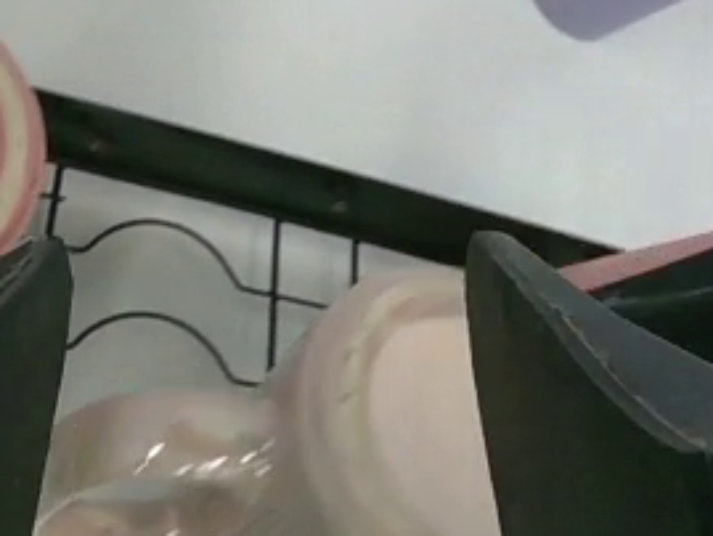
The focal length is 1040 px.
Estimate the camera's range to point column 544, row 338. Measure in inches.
4.4 inches
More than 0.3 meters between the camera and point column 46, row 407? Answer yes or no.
no
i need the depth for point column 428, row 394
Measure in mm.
227 millimeters
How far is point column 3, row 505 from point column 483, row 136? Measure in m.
0.420 meters
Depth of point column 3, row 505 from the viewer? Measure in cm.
11.8 centimeters
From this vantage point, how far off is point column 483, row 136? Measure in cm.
51.5 centimeters
